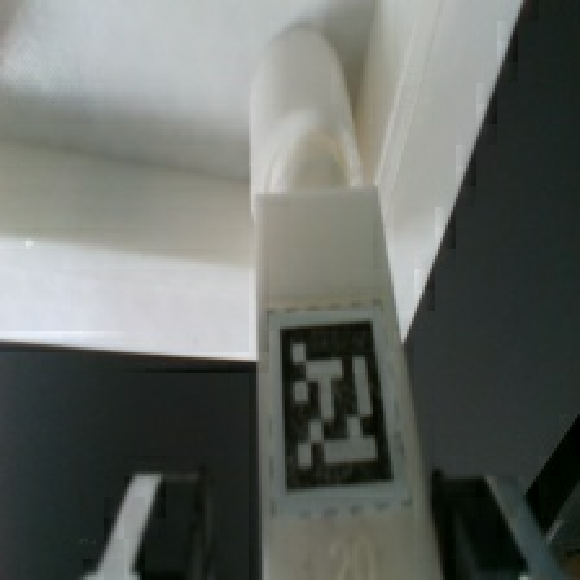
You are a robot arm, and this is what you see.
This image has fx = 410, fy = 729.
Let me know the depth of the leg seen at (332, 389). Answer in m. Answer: Somewhere near 0.074 m.
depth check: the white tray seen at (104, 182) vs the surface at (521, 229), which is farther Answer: That's the surface at (521, 229).
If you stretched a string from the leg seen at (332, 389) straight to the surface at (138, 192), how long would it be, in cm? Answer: Around 9.0 cm, point to point.
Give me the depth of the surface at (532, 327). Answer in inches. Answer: It's roughly 8.0 in from the lens.
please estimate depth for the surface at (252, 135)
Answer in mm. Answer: Estimated at 125 mm.
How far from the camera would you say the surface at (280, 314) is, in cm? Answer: Around 7.8 cm.
